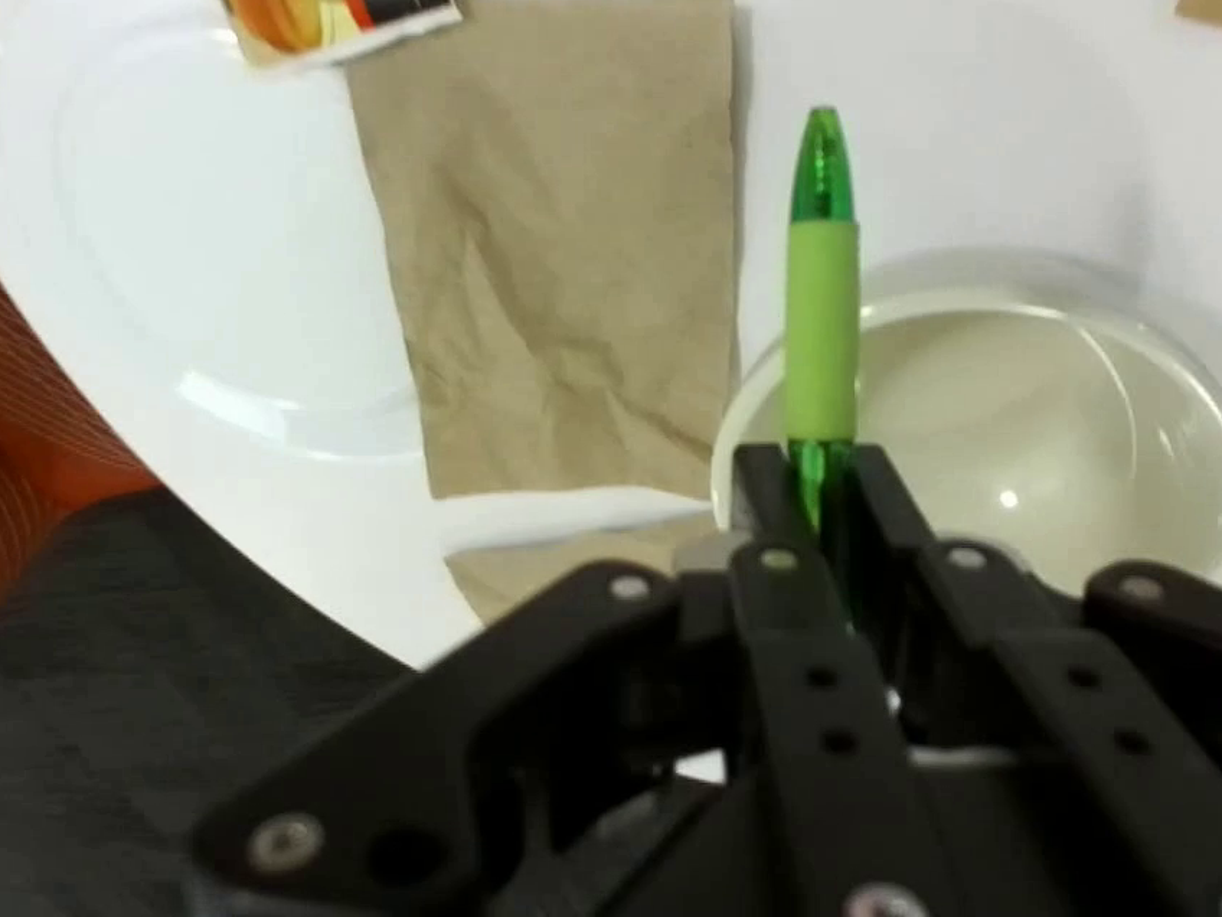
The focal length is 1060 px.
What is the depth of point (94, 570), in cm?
141.8
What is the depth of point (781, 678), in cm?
9.7
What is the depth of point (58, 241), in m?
0.357
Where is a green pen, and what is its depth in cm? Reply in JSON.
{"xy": [820, 234], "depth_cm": 15.5}
